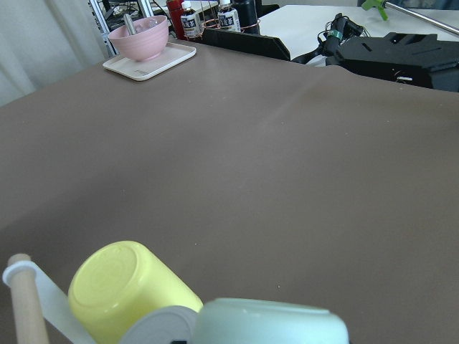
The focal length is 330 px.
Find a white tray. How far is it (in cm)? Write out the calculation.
Location: (174, 54)
Opposite edges: (115, 71), (195, 51)
Span in pixels = sqrt((195 - 115)^2 + (71 - 51)^2) = 82 px
Real span ≈ 26.0 cm
Distance = focal length * real span / span in pixels = 330 * 26.0 / 82 = 104.6 cm
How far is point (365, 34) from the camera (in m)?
0.925
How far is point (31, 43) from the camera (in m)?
1.540
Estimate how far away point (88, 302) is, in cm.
19.4
